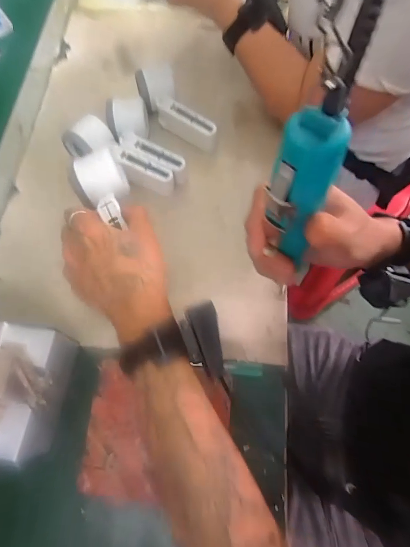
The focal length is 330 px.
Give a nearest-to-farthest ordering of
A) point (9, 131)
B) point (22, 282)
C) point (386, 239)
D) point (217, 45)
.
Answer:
point (386, 239), point (22, 282), point (9, 131), point (217, 45)

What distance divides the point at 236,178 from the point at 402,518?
0.50 metres

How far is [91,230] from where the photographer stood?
0.30 m

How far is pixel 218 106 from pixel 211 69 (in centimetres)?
8.7

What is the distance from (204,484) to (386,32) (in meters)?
0.47

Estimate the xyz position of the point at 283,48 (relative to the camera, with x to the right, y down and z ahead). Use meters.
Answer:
(0.107, -0.304, 0.467)

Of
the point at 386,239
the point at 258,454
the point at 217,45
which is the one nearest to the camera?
the point at 386,239

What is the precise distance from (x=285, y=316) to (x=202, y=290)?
0.11 metres

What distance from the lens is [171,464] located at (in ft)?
0.78

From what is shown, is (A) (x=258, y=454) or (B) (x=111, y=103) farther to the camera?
(B) (x=111, y=103)

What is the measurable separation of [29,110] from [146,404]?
1.689ft

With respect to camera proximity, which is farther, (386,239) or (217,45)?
(217,45)

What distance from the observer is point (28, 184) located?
19.02 inches

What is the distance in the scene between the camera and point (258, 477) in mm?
342

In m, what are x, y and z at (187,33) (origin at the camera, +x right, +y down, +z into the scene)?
(-0.033, -0.426, 0.611)

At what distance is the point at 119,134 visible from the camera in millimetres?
469

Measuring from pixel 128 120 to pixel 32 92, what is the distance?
0.660 ft

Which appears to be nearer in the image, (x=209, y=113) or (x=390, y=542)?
(x=390, y=542)

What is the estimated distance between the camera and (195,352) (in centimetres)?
30.1

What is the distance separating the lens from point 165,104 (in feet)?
1.60

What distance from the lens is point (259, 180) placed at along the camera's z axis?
1.652 ft

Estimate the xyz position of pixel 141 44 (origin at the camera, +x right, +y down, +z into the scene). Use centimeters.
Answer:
(-11.5, -40.6, 60.7)

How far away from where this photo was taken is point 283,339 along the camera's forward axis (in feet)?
1.31
